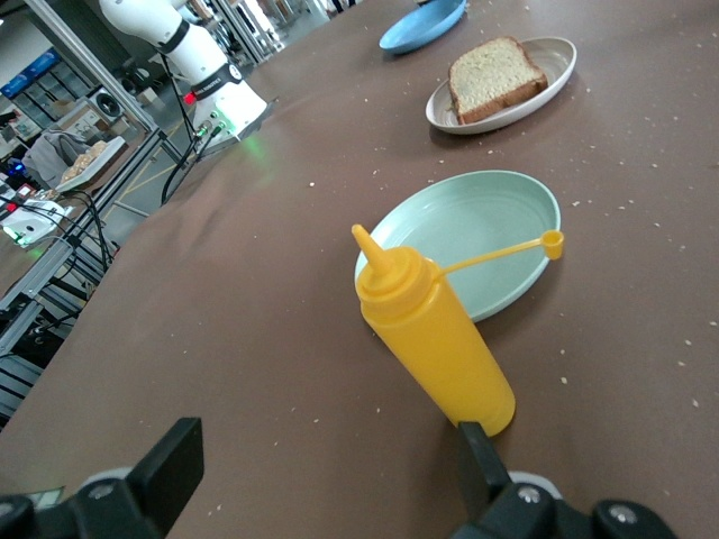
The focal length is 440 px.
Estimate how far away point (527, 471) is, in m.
0.267
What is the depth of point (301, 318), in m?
0.483
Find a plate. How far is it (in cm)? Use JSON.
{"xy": [473, 213], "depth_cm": 44.4}
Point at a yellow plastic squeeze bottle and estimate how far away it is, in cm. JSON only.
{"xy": [412, 308], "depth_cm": 21.2}
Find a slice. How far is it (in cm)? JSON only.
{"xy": [492, 78], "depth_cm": 57.4}
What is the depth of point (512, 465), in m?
0.273
